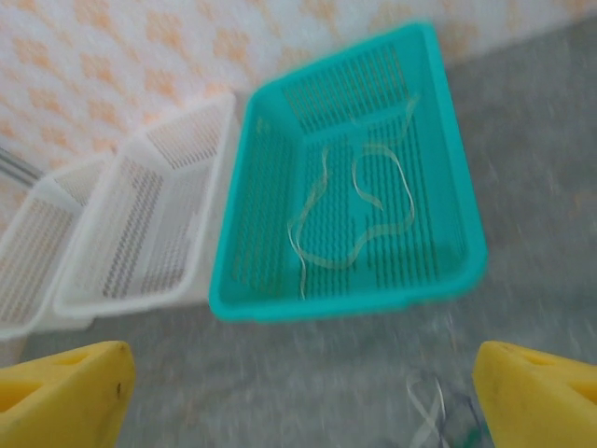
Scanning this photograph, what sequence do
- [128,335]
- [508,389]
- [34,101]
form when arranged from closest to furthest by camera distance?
[508,389] → [128,335] → [34,101]

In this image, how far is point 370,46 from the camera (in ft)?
1.515

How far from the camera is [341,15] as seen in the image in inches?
18.71

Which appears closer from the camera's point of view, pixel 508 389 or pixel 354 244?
pixel 508 389

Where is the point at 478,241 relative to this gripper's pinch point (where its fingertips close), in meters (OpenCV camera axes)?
(0.131, -0.020, 0.177)

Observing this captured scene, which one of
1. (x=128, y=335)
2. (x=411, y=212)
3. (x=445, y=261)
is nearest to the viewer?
(x=445, y=261)

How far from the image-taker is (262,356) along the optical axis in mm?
430

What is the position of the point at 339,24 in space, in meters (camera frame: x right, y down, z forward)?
(0.049, -0.263, 0.486)

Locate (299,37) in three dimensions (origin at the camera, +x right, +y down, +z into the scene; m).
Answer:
(-0.003, -0.255, 0.505)

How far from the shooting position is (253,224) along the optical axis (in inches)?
17.47

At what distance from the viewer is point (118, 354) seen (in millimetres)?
88

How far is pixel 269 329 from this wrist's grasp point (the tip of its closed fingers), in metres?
0.366

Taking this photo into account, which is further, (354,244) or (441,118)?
(354,244)

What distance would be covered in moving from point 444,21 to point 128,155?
0.551 m

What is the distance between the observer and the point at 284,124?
55.2 centimetres

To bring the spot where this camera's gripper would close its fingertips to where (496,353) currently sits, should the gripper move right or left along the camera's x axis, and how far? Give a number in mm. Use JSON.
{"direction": "right", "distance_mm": 45}

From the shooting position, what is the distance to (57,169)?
785 mm

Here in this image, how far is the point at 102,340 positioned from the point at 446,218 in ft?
1.794

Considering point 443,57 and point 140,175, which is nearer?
point 443,57

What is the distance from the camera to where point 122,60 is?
1.806ft

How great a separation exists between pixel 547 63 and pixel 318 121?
300mm

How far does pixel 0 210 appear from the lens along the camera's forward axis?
0.734m

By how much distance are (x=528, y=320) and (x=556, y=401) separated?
30.5cm

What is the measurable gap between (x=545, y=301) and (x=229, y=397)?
345 mm

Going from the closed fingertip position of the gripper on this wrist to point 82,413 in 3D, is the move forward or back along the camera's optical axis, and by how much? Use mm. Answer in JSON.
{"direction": "back", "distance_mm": 19}

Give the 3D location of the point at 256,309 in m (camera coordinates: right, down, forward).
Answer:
(-0.042, 0.081, 0.334)

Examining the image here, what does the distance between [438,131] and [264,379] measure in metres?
0.333
